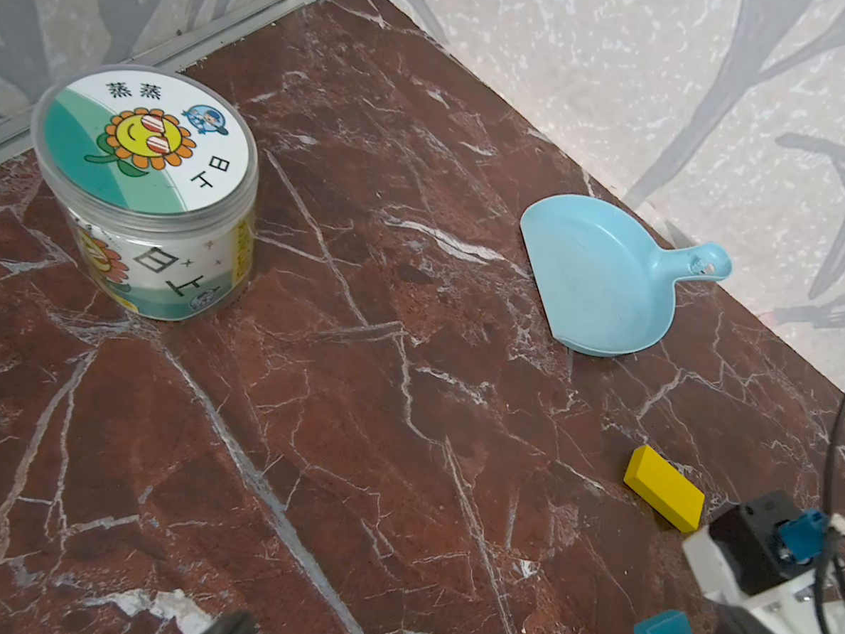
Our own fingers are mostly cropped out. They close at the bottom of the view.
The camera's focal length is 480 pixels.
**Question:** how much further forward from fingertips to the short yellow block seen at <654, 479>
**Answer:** 0.217 m

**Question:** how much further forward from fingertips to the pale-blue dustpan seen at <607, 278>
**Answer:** 0.359 m

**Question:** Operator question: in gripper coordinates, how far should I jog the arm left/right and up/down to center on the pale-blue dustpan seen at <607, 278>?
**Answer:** 0.114 m right, 0.045 m down

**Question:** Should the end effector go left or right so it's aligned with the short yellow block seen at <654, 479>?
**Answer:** Right

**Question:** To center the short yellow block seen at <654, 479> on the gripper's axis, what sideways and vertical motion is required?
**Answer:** 0.127 m right, 0.144 m down

